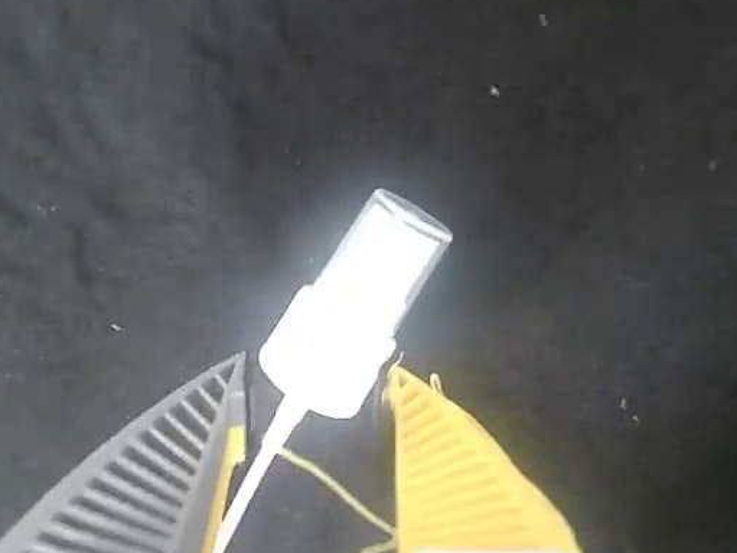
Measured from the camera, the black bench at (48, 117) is 138 mm away.
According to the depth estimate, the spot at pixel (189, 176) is 140 mm from the camera.
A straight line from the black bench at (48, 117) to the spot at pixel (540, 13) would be 102 mm long.
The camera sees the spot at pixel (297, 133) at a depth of 136 mm.
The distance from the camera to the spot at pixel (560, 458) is 155 mm.
